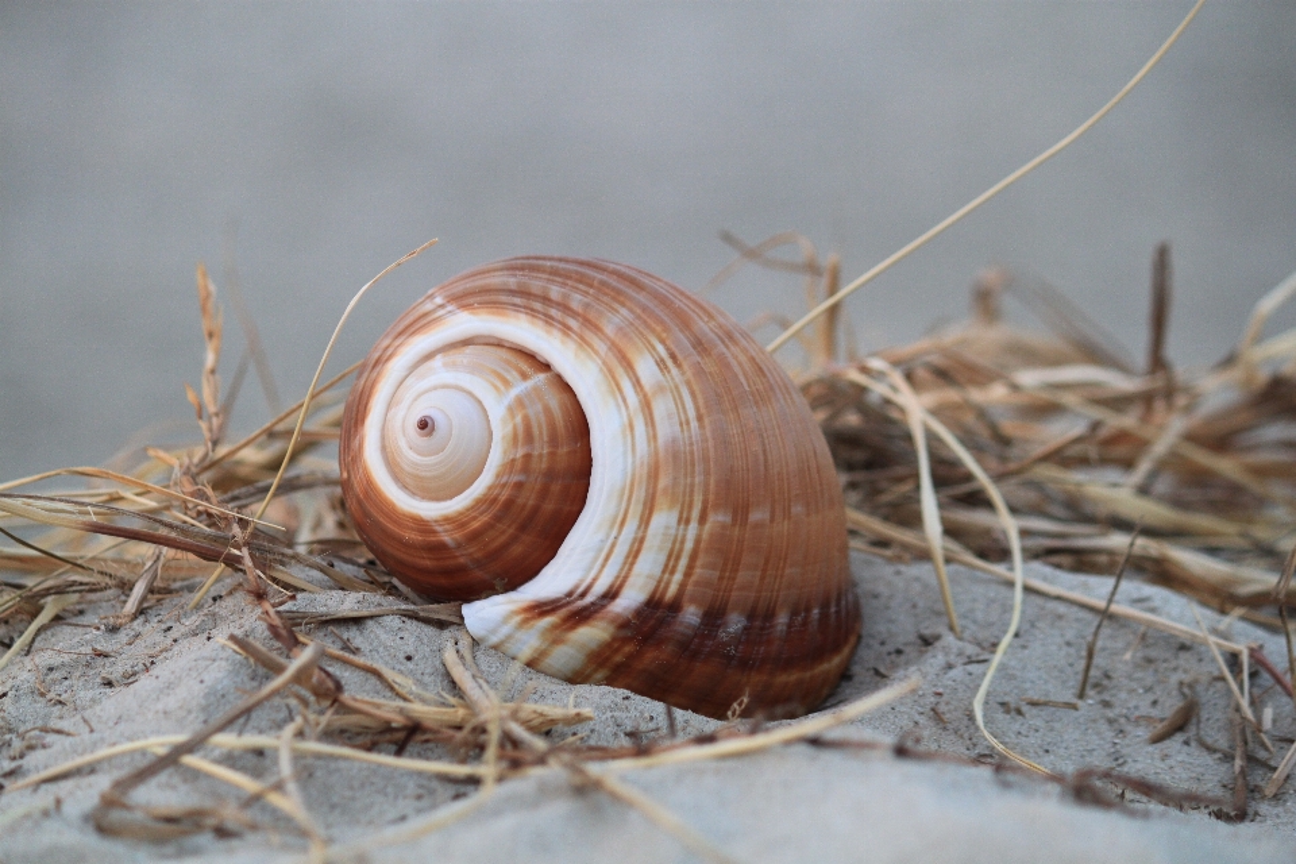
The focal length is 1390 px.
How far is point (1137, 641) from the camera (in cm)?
22.7
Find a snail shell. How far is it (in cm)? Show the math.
Pixel: (606, 485)
Endpoints: (384, 339), (853, 647)
Span in the image = √((853 - 384)² + (647 - 339)²) = 561 px
Real span ≈ 7.8 cm
Distance = focal length × real span / span in the image = 1390 × 7.8 / 561 = 19.3 cm
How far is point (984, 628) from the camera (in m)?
0.231
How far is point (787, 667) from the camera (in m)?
0.198
